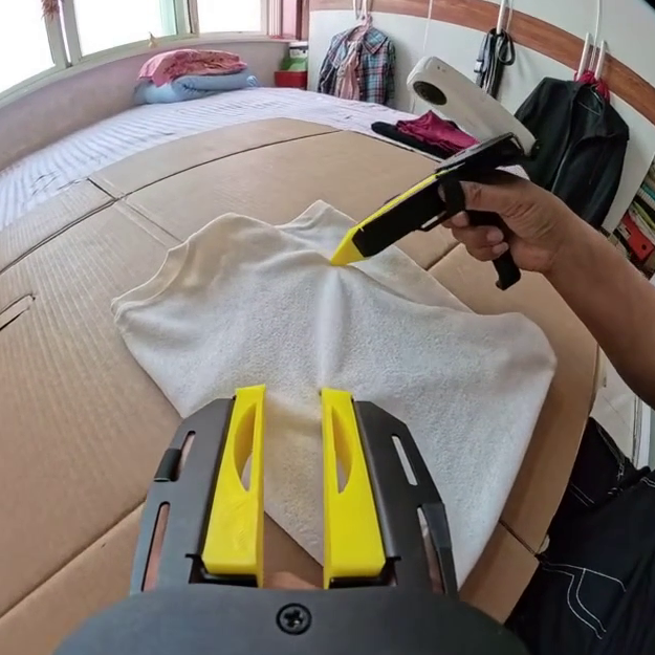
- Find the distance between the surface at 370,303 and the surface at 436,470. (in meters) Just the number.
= 0.168
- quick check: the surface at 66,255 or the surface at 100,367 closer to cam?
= surface at 100,367
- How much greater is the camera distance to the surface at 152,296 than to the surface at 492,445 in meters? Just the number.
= 0.065
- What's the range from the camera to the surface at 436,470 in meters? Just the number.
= 0.205
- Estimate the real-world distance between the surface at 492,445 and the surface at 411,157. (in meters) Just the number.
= 0.791
